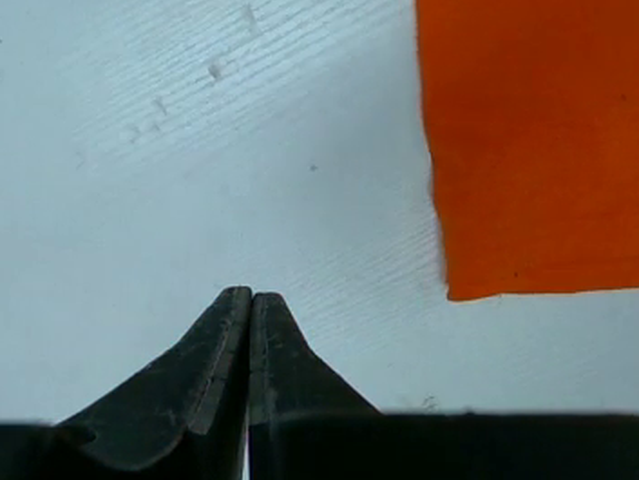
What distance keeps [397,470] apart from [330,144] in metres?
0.29

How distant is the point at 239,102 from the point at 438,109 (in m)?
0.09

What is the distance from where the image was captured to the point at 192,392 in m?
0.09

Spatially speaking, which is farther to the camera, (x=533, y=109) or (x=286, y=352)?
(x=533, y=109)

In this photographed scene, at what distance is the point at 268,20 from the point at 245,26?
0.01 metres

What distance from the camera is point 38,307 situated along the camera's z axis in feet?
1.15

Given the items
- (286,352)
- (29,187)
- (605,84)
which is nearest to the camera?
(286,352)

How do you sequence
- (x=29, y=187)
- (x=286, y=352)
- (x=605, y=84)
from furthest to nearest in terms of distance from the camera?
1. (x=29, y=187)
2. (x=605, y=84)
3. (x=286, y=352)

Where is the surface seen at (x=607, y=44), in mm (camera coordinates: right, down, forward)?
(122, -83, 304)

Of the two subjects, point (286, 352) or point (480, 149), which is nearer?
point (286, 352)

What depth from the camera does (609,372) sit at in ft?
1.14

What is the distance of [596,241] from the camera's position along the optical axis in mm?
327

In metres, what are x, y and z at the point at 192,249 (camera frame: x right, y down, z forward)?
(-0.061, 0.004, 0.339)

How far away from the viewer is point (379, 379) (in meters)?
0.35

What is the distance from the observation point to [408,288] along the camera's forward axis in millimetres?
340

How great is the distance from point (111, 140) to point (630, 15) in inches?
9.23

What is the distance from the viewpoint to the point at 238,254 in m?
0.34

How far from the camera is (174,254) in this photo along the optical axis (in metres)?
0.34

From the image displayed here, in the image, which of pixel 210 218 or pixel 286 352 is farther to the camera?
pixel 210 218

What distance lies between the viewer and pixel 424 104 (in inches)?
12.43

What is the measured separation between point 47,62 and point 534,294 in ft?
0.82

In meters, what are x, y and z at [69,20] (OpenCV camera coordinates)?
(-0.114, -0.100, 0.312)

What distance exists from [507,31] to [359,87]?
0.07 meters
